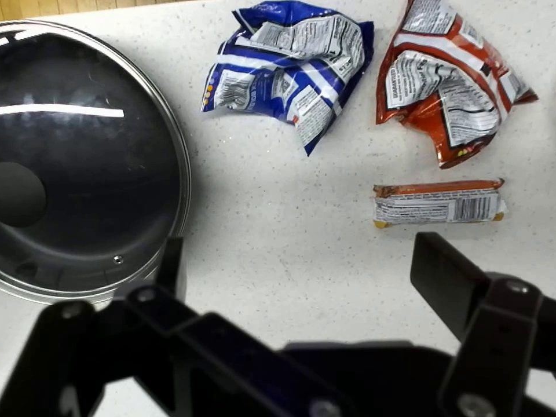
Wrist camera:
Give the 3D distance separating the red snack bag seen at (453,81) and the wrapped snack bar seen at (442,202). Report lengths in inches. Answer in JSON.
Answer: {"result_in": 4.7}
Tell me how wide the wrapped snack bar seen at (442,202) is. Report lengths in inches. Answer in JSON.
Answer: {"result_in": 1.6}
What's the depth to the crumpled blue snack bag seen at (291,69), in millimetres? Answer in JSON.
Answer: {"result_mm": 381}
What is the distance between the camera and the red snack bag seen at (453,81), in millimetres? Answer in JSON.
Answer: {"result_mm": 362}
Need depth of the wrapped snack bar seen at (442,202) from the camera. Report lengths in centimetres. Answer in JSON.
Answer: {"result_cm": 41.9}
